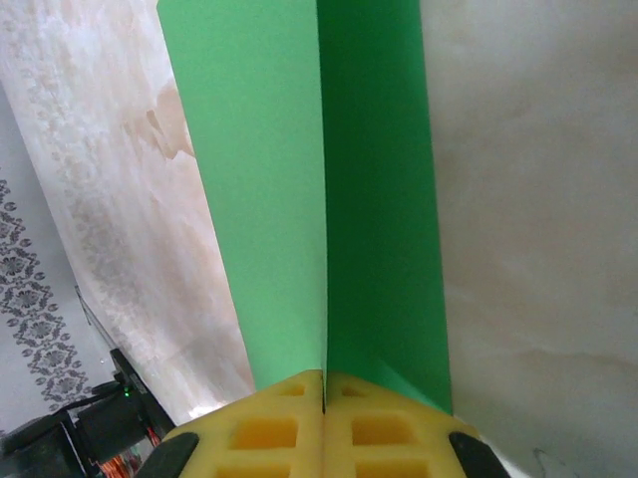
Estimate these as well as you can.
Operator: Can you tell how far the surface at (317, 412) is from the camera, in m? Number only.
Robot: 0.070
Operator: is the camera less than 0.2m away from the surface at (106, 180)
Yes or no?
Robot: no
Operator: What is the distance between the camera and the surface at (50, 331), in m? Number only.
Robot: 0.653
Operator: Find the depth of the surface at (344, 223). Report lengths in m. Number only.
Robot: 0.092
Operator: How far does the surface at (254, 356) lie from the point of view of this shot, in m? Number only.
Robot: 0.168
Operator: What's the camera's distance to the surface at (302, 408), in m? Number only.
Robot: 0.071
Operator: From where this photo was taken, how far away is the surface at (457, 402), in m? Number only.
Robot: 0.088
Operator: Distance between the surface at (344, 223) and the surface at (254, 356) please
Report lengths in m. Number only.
Robot: 0.098
